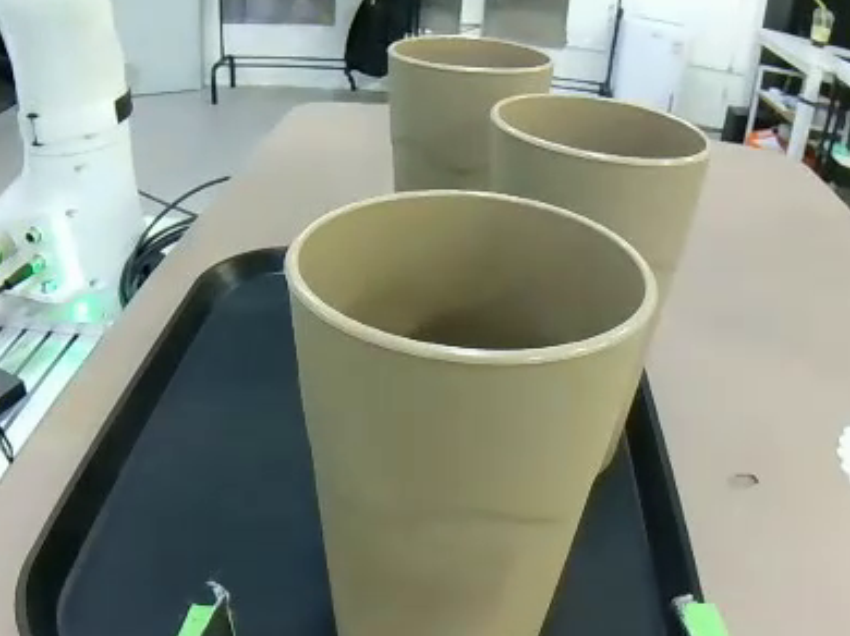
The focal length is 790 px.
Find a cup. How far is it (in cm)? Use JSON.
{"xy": [471, 323], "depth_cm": 23.4}
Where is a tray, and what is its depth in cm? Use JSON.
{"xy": [192, 491], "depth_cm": 33.6}
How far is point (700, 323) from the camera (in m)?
0.491
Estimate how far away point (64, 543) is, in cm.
29.6
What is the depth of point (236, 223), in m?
0.566
